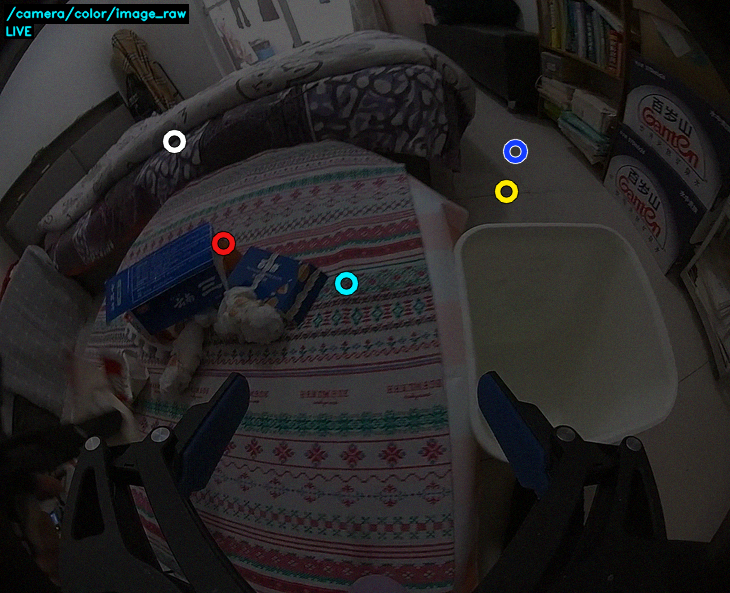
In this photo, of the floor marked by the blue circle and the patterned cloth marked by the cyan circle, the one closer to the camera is the patterned cloth.
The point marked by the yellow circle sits 0.661m from the camera.
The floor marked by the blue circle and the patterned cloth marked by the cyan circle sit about 0.869m from each other.
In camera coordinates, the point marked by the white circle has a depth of 0.548m.
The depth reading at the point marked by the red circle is 0.316m.
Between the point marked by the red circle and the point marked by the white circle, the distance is 0.549m.
